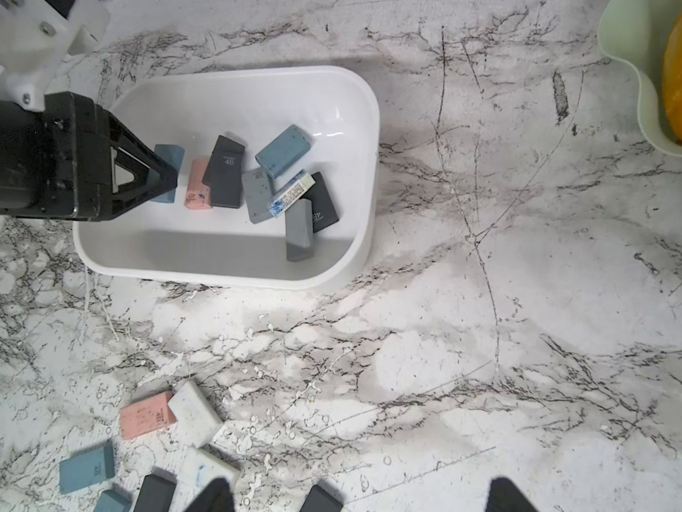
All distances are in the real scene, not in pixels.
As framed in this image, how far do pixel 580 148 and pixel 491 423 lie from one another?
0.210 meters

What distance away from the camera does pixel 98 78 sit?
486mm

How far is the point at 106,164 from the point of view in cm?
24.6

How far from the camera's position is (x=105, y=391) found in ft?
1.177

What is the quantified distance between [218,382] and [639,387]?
313 millimetres

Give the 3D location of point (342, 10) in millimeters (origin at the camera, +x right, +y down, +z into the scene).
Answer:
(4, -230, 417)

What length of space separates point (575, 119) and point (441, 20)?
0.153m

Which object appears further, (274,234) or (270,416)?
(274,234)

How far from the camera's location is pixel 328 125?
36.2 centimetres

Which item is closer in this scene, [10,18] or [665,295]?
[10,18]

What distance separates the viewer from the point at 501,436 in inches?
10.36

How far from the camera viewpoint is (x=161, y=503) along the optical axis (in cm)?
30.4

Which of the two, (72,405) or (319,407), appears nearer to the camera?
(319,407)

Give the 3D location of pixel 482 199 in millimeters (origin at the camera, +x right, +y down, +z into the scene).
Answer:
(115, -42, 318)

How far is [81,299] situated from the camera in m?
0.397

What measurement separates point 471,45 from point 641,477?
34.1 cm

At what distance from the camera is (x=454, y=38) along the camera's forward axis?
37.0 cm

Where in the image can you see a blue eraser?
[170,157]

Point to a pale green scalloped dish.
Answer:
(666, 138)
